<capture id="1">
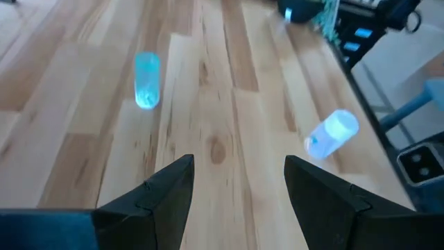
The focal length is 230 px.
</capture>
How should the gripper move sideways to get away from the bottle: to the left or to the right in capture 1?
left

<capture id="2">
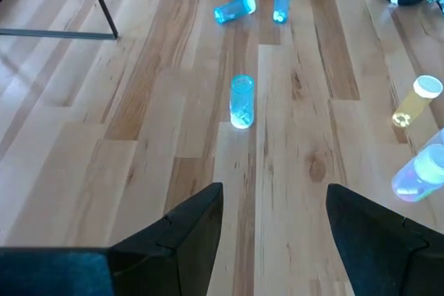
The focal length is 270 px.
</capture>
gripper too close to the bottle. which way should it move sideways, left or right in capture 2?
left

